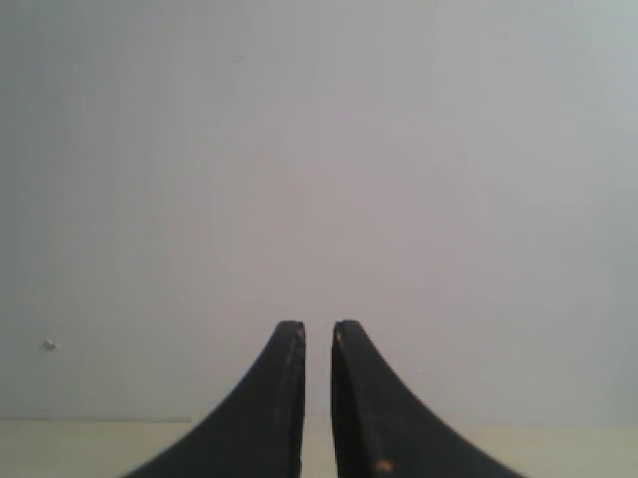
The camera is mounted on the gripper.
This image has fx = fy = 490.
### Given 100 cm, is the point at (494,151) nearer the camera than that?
yes

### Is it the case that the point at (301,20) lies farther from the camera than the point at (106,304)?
no

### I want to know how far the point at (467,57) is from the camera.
59.3 cm

